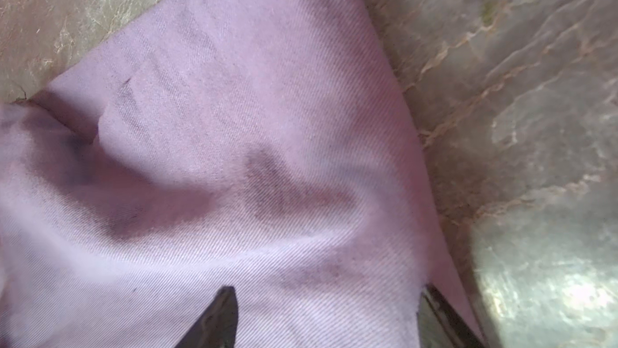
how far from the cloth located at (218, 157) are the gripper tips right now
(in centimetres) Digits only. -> 8.8
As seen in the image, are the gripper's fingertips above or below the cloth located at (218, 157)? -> below
